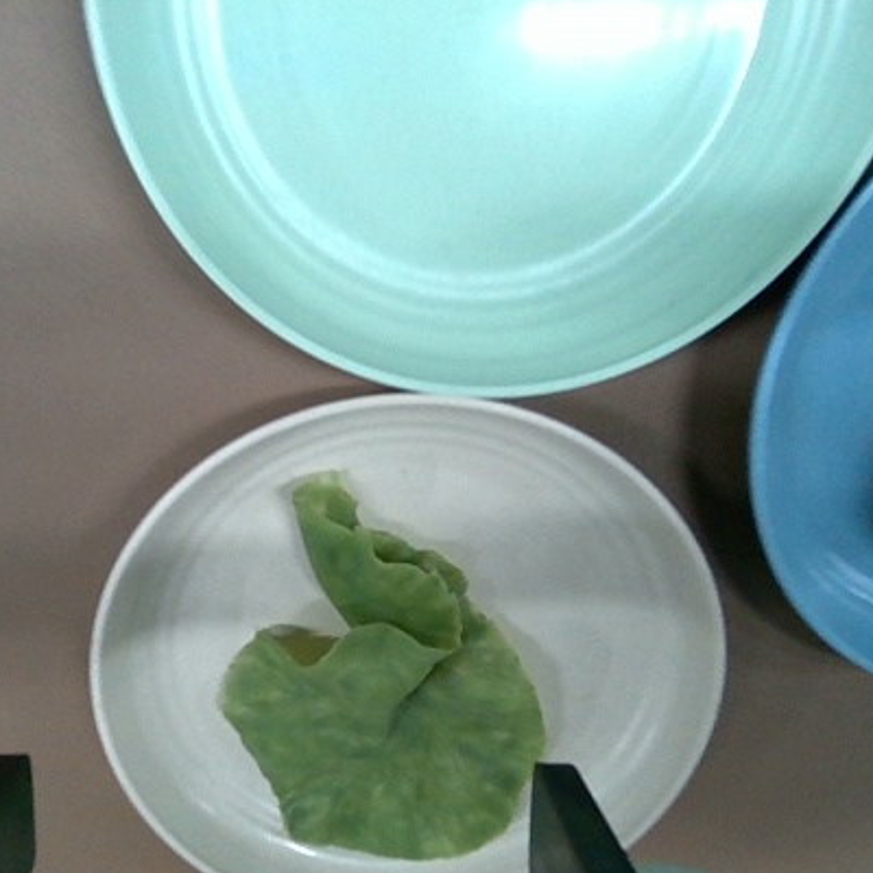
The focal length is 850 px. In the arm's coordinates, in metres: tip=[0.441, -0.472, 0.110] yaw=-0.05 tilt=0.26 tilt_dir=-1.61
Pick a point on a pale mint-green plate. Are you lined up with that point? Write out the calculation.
Pale mint-green plate: pixel (487, 173)
Spot straight below the gripper: (301, 556)
Gap right in the picture ≈ 0.054 m
Gap up in the picture ≈ 0.114 m
Picture right, in the arm's axes = (cos(yaw), sin(yaw)) = (cos(-0.05), sin(-0.05)) = (0.999, -0.050)
Picture up, in the arm's axes = (-sin(yaw), cos(yaw)) = (0.050, 0.999)
Move = gap right · picture right + gap up · picture up = 0.054 · (0.999, -0.050) + 0.114 · (0.050, 0.999) = (0.060, 0.111) m
Target = tip + move = (0.441, -0.472) + (0.060, 0.111) = (0.501, -0.361) m
Length of the move = √(0.060² + 0.111²) = 0.126 m
Lined up (within 0.02 m)? 0.126 ≥ 0.02, so no
